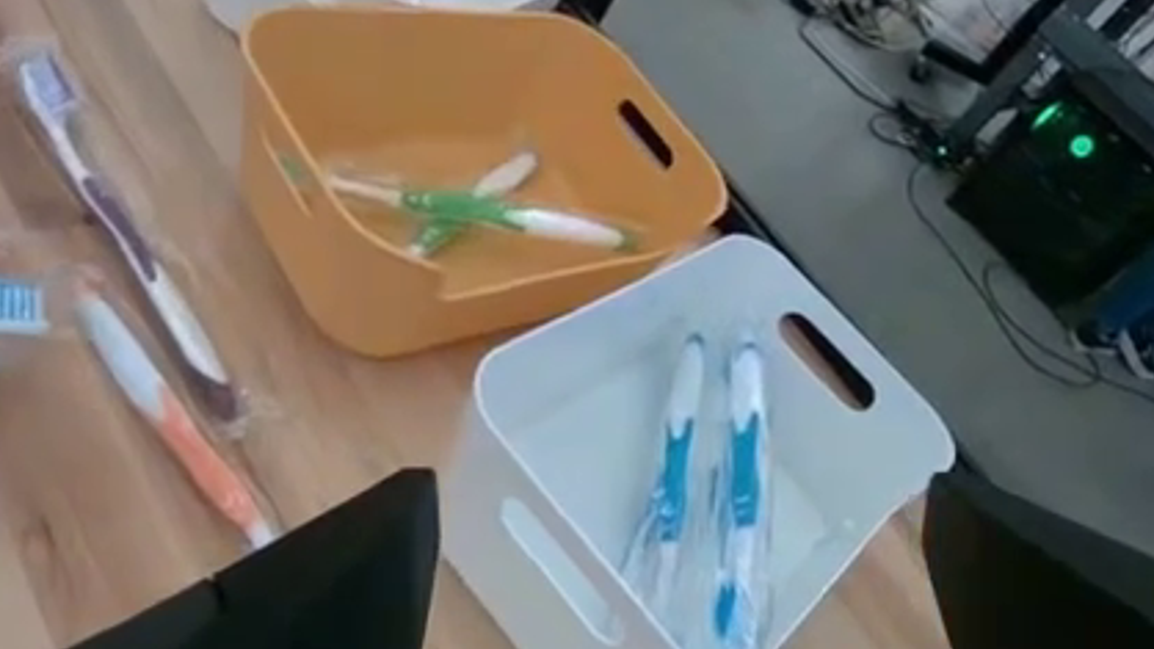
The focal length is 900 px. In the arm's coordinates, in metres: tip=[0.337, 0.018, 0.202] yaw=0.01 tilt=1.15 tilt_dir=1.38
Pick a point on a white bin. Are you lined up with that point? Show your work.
White bin: pixel (608, 379)
Spot straight below the gripper: below the image
Error right in the image ≈ 0.087 m
Error up in the image ≈ 0.217 m
Image right, in the arm's axes = (cos(yaw), sin(yaw)) = (cos(0.01), sin(0.01)) = (1.000, 0.010)
Image up, in the arm's axes = (-sin(yaw), cos(yaw)) = (-0.010, 1.000)
Move = error right × image right + error up × image up = 0.087 × (1.000, 0.010) + 0.217 × (-0.010, 1.000) = (0.085, 0.218) m
Goal = tip + move = (0.337, 0.018) + (0.085, 0.218) = (0.422, 0.236) m
Length of the move = √(0.085² + 0.218²) = 0.234 m
Lined up (within 0.02 m)? 0.234 ≥ 0.02, so no
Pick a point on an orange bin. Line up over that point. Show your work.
Orange bin: pixel (398, 98)
Spot straight below the gripper: below the image
Error right in the image ≈ -0.040 m
Error up in the image ≈ 0.328 m
Image right, in the arm's axes = (cos(yaw), sin(yaw)) = (cos(0.01), sin(0.01)) = (1.000, 0.010)
Image up, in the arm's axes = (-sin(yaw), cos(yaw)) = (-0.010, 1.000)
Move = error right × image right + error up × image up = -0.040 × (1.000, 0.010) + 0.328 × (-0.010, 1.000) = (-0.043, 0.328) m
Goal = tip + move = (0.337, 0.018) + (-0.043, 0.328) = (0.294, 0.346) m
Length of the move = √((-0.043)² + 0.328²) = 0.331 m
Lined up before moving (within 0.02 m)? 0.331 ≥ 0.02, so no
